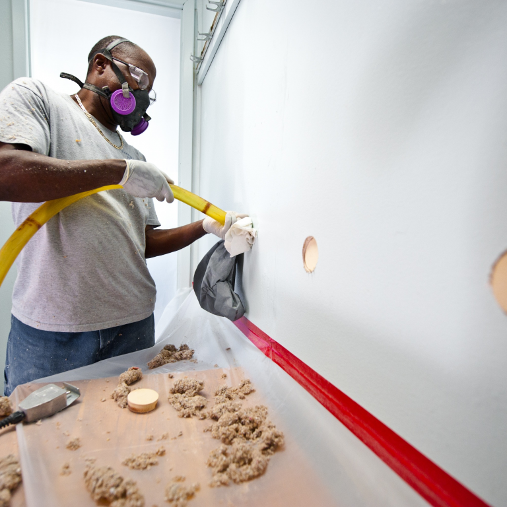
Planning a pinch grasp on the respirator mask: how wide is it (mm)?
131 mm.
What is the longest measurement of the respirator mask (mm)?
261 mm.
